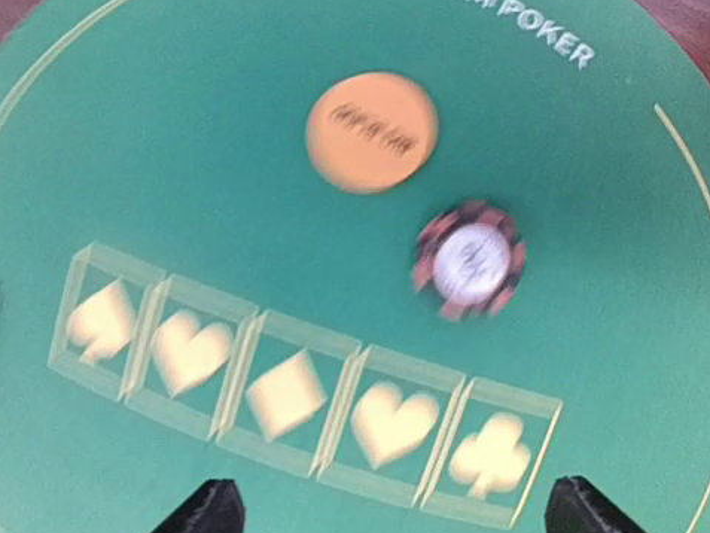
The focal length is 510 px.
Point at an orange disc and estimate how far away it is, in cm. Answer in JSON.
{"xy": [372, 133], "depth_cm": 20.6}
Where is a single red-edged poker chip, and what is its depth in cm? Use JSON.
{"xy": [469, 261], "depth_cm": 19.0}
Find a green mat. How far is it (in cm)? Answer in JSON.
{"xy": [128, 155], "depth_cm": 20.7}
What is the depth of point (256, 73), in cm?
21.0
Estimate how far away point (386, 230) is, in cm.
20.5
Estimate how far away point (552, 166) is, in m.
0.207
